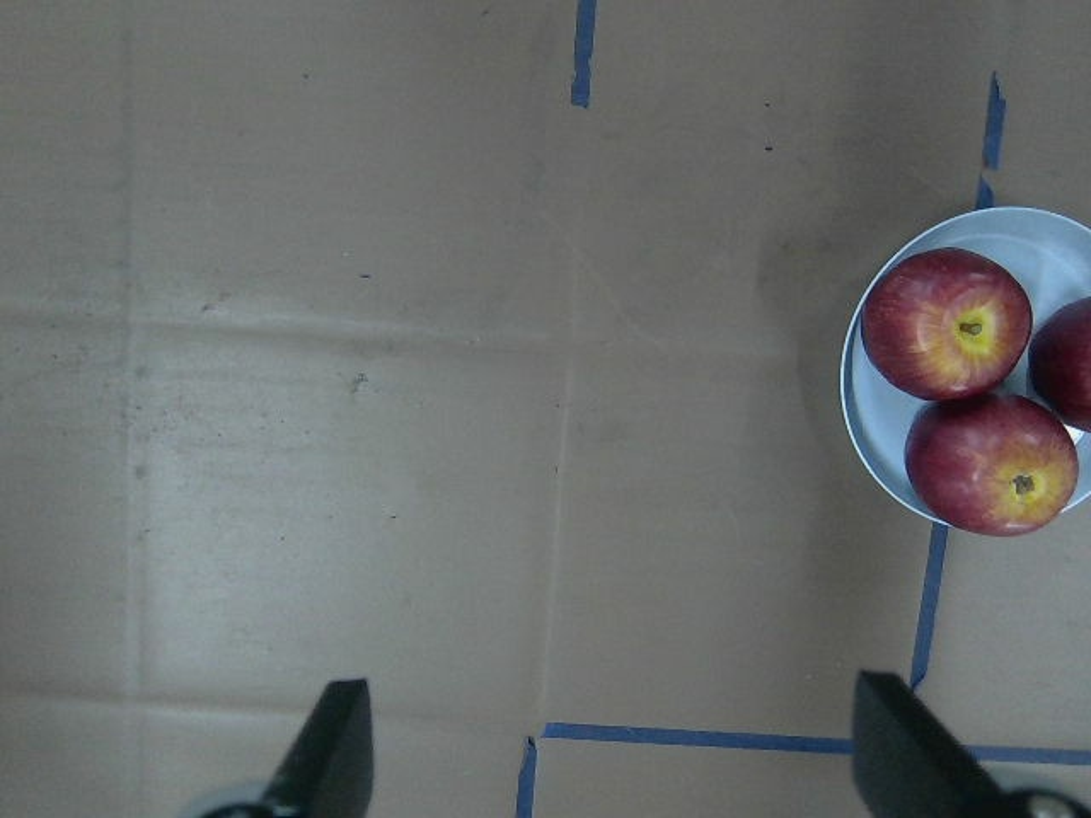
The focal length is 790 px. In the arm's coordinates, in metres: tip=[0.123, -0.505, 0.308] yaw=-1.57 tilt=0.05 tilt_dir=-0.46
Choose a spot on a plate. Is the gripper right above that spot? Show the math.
Plate: at (1047, 254)
Going straight down, the gripper lands at: (559, 472)
Offset right in the image ≈ 0.283 m
Offset up in the image ≈ 0.120 m
Image right, in the arm's axes = (cos(yaw), sin(yaw)) = (cos(-1.57), sin(-1.57)) = (0.001, -1.000)
Image up, in the arm's axes = (-sin(yaw), cos(yaw)) = (1.000, 0.001)
Move = offset right × image right + offset up × image up = 0.283 × (0.001, -1.000) + 0.120 × (1.000, 0.001) = (0.120, -0.283) m
New position = tip + move = (0.123, -0.505) + (0.120, -0.283) = (0.243, -0.788) m
Length of the move = √(0.120² + (-0.283)²) = 0.307 m
Lined up (within 0.02 m)? 0.307 ≥ 0.02, so no
